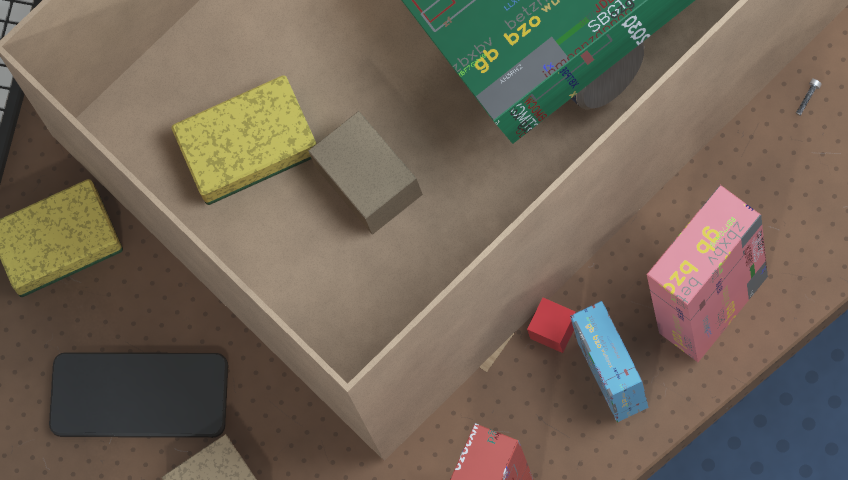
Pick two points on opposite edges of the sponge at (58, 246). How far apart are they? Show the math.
Physical size ~ 6.5 cm
Endpoints: (38, 202), (71, 274)
Size in the image = sqrt((71 - 38)**2 + (274 - 202)**2) = 79 px
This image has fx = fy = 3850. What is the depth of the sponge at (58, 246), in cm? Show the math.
Distance = focal length * physical size / size in the image = 3850 * 6.5 / 79 = 316.8 cm
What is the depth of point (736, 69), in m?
3.046
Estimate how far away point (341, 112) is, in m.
3.177
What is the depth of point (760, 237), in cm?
298.3
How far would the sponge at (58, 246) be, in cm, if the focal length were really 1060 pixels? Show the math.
Distance = focal length * physical size / size in the image = 1060 * 6.5 / 79 = 87.2 cm
